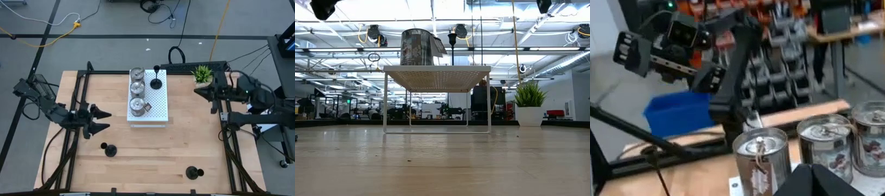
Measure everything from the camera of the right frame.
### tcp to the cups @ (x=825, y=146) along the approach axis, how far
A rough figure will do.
0.25 meters.

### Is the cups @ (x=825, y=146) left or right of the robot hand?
Right.

